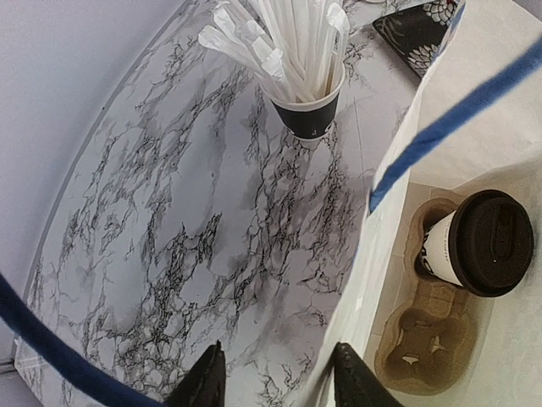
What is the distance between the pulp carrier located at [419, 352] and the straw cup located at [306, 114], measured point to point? 291 mm
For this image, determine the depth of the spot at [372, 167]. 343 mm
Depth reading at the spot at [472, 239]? 183 mm
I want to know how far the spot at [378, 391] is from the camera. 61 mm
